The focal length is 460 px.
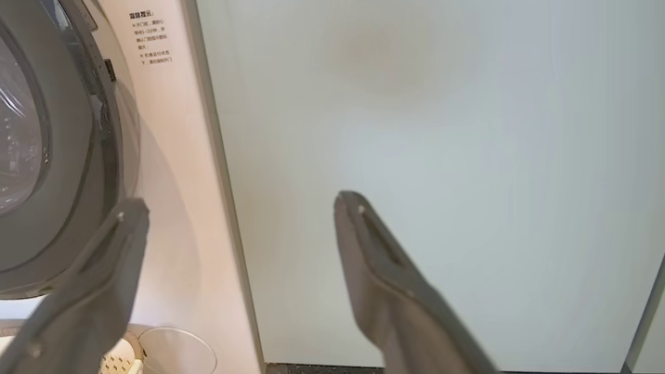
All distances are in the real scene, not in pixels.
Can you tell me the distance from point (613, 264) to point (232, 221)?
1.237 ft

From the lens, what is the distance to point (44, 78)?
35.3cm

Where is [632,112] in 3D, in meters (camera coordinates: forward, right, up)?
(0.412, 0.241, 0.062)

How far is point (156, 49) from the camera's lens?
36.4cm

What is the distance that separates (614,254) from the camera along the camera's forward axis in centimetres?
49.4

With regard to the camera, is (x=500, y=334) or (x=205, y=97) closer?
(x=205, y=97)

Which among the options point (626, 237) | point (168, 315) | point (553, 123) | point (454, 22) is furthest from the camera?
point (168, 315)

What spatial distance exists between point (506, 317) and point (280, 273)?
248mm

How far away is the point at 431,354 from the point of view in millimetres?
78

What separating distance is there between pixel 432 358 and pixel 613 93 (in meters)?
0.398

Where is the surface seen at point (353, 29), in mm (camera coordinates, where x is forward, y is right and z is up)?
(363, 16, 126)

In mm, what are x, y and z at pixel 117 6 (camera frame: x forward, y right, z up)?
(341, -177, 151)

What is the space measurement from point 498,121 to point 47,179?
430 millimetres

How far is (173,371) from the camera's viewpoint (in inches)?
24.06

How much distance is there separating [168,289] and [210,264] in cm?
7.1

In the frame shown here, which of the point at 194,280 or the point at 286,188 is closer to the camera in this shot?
the point at 286,188

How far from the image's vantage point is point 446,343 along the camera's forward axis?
0.253 ft

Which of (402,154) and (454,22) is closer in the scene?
(454,22)

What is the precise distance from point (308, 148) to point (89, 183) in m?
0.211

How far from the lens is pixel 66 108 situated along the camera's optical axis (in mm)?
363

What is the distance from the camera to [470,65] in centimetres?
38.4

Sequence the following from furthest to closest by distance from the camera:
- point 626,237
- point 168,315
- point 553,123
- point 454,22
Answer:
point 168,315 > point 626,237 > point 553,123 > point 454,22

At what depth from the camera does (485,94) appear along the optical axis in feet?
1.308
